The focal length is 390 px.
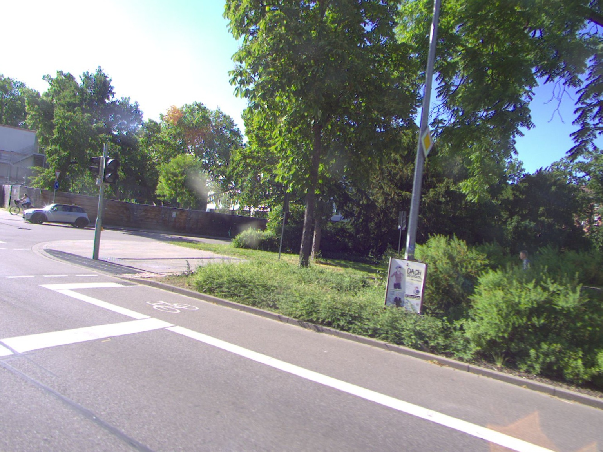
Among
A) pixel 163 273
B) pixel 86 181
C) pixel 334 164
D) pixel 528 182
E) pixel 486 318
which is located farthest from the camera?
pixel 528 182

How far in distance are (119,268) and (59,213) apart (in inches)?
710

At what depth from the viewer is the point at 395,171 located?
24077 mm

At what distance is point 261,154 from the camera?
18.9 meters

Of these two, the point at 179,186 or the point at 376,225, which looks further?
the point at 179,186

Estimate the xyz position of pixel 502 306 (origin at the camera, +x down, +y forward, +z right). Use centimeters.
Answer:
(117, 587, 305)

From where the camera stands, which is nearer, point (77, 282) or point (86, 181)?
point (77, 282)

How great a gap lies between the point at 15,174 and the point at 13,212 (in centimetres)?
1952

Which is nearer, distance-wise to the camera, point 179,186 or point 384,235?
point 384,235

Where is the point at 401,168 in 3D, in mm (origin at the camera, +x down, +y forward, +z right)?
(-3647, 25681, 6536)

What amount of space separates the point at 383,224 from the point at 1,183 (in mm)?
43466

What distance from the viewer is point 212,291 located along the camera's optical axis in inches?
326

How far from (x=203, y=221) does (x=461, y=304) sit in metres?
33.2

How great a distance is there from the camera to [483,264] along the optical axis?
7897mm

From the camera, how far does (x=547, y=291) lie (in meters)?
6.86

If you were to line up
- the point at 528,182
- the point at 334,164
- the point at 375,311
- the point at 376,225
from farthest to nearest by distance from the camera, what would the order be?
1. the point at 528,182
2. the point at 376,225
3. the point at 334,164
4. the point at 375,311

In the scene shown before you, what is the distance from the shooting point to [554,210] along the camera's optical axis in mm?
36606

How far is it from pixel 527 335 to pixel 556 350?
57 cm

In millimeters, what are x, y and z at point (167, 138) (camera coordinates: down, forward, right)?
(-12215, 56548, -19630)

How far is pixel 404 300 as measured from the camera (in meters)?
6.88

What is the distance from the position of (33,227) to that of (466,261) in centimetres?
2335

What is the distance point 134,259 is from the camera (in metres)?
13.2

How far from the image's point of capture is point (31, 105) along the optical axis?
204 ft
